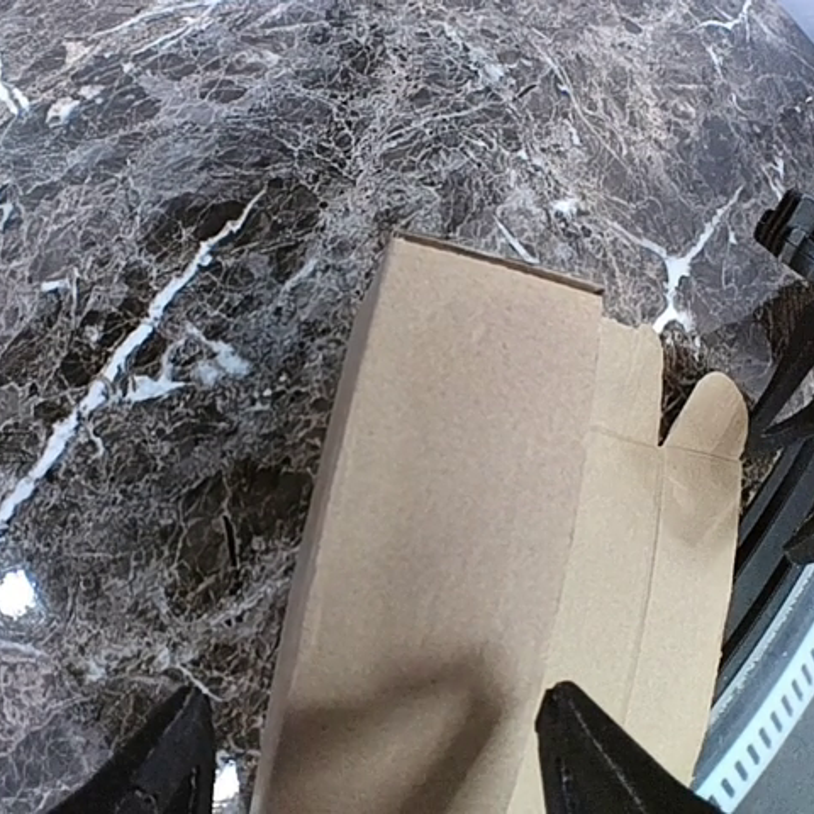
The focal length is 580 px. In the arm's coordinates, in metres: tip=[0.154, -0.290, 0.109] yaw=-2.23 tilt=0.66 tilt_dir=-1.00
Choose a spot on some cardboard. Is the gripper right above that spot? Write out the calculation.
Cardboard: at (484, 563)
Going straight down, the gripper lands at: (373, 704)
Offset right in the picture ≈ 0.023 m
Offset up in the picture ≈ 0.026 m
Picture right, in the arm's axes = (cos(yaw), sin(yaw)) = (cos(-2.23), sin(-2.23)) = (-0.612, -0.790)
Picture up, in the arm's axes = (-sin(yaw), cos(yaw)) = (0.790, -0.612)
Move = offset right · picture right + offset up · picture up = 0.023 · (-0.612, -0.790) + 0.026 · (0.790, -0.612) = (0.006, -0.034) m
Goal = tip + move = (0.154, -0.290) + (0.006, -0.034) = (0.160, -0.324) m
Length of the move = √(0.006² + (-0.034)²) = 0.035 m
Lined up (within 0.02 m)? 0.035 ≥ 0.02, so no
